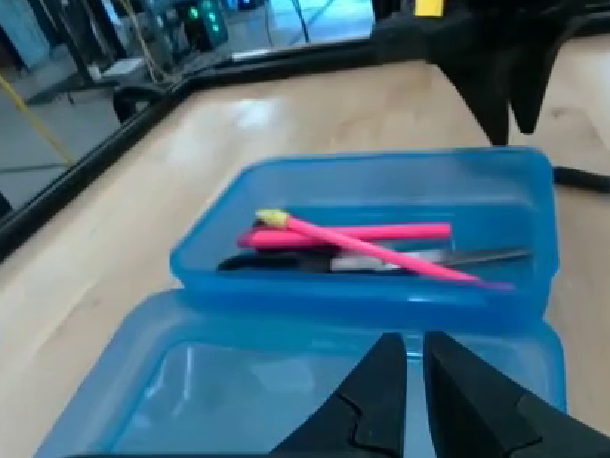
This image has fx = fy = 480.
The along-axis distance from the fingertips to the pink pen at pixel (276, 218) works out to 21 cm.
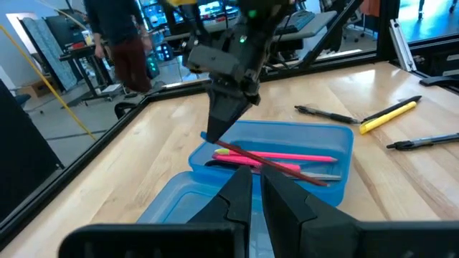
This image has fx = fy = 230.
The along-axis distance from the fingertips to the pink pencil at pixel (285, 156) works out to 22 cm.
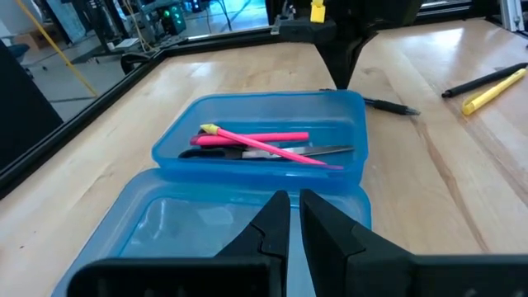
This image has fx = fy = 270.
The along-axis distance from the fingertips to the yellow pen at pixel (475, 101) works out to 21 cm.
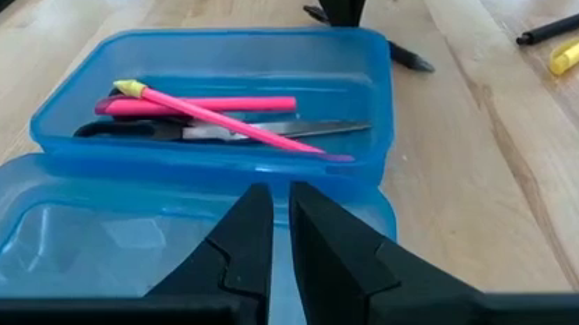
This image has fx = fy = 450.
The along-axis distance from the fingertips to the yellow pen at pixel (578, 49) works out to 22 cm.
